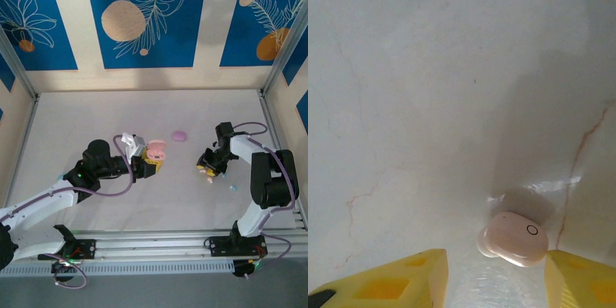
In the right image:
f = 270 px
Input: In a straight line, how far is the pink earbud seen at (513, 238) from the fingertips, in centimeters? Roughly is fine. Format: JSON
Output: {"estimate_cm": 1}
